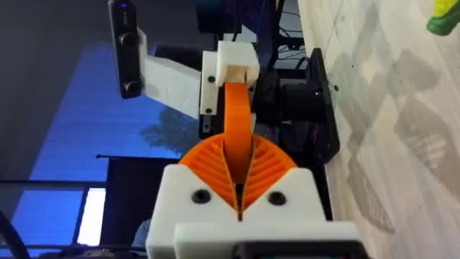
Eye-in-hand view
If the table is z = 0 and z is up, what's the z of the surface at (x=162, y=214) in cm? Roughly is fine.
18
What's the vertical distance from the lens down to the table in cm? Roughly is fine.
16
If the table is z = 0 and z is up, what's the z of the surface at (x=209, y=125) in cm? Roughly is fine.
19
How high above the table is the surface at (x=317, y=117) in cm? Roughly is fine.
2
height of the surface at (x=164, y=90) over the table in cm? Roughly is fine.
25
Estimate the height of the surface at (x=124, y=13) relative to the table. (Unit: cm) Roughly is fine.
29
